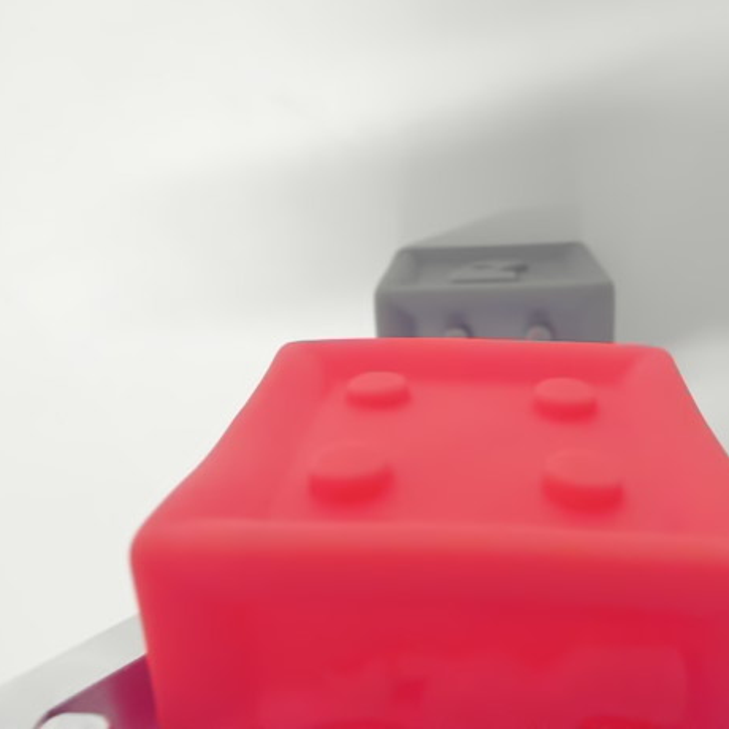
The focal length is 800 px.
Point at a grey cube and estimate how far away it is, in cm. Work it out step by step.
Location: (534, 292)
Endpoints: (378, 287), (614, 293)
Size in pixels = √((614 − 378)² + (293 − 287)²) = 236 px
Real size ≈ 5.4 cm
Distance = focal length × real size ÷ size in pixels = 800 × 5.4 ÷ 236 = 18.3 cm
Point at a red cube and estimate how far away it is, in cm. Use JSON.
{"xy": [332, 577], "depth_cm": 6.7}
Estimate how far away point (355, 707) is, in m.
0.073
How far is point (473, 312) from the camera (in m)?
0.185
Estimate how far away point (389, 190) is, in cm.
22.6
